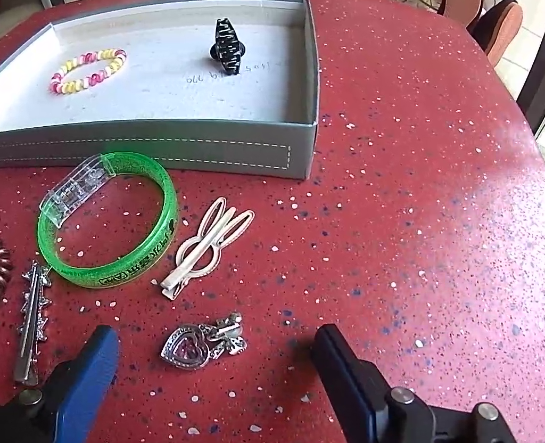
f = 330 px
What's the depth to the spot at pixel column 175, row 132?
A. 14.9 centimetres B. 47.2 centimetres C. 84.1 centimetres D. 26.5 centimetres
A
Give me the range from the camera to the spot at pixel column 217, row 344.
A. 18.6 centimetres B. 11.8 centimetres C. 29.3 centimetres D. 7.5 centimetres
B
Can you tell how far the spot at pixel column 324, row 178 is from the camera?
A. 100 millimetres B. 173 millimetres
B
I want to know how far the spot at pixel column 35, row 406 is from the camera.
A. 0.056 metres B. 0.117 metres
A
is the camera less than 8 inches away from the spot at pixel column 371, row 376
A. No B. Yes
B
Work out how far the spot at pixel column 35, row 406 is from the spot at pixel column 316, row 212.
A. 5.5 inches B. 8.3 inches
A
